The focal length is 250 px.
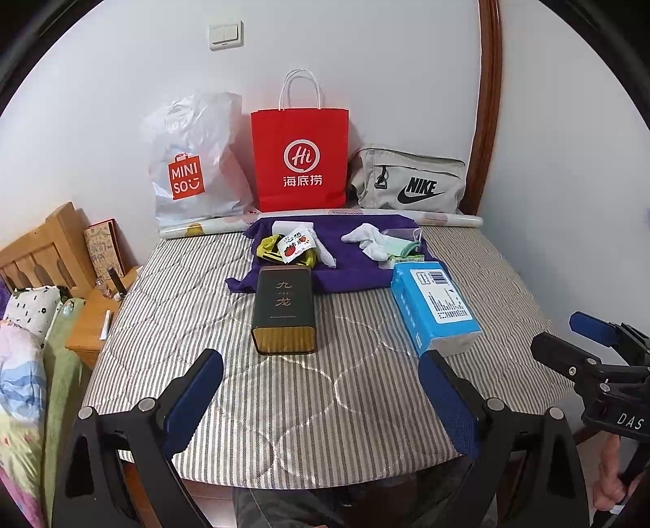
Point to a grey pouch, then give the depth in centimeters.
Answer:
(410, 183), 58.1 centimeters

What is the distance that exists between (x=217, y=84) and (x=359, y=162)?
448 millimetres

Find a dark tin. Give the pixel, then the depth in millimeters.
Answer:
(284, 311), 308 millimeters

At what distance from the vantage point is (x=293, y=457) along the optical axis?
228 mm

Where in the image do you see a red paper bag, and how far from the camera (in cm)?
(301,156), 53.9 cm

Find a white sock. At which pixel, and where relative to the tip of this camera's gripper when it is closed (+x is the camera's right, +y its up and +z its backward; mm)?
[368, 240], offset (92, 116, -343)

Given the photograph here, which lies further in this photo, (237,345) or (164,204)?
(164,204)

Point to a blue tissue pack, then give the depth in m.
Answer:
[433, 307], 0.320 m

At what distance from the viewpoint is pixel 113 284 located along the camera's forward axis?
62.0 cm

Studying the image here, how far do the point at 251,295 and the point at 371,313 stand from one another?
0.205m

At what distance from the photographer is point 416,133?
2.068ft

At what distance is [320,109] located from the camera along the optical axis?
47.2cm

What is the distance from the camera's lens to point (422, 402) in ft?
0.912

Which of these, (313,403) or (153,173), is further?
(153,173)

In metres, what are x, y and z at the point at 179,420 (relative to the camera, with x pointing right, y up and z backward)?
(-0.048, -0.047, -0.065)

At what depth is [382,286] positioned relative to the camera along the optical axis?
1.392 feet

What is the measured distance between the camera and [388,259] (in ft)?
1.406

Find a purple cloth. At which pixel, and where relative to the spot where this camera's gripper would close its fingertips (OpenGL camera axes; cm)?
[349, 260], offset (5.7, 7.7, -35.3)

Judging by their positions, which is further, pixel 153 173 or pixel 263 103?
pixel 263 103

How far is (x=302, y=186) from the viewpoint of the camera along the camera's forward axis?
0.590 m

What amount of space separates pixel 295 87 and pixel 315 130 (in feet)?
0.565

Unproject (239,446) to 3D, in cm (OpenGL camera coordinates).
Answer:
(-9.5, -19.1, -23.2)

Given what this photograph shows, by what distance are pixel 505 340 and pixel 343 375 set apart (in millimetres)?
300
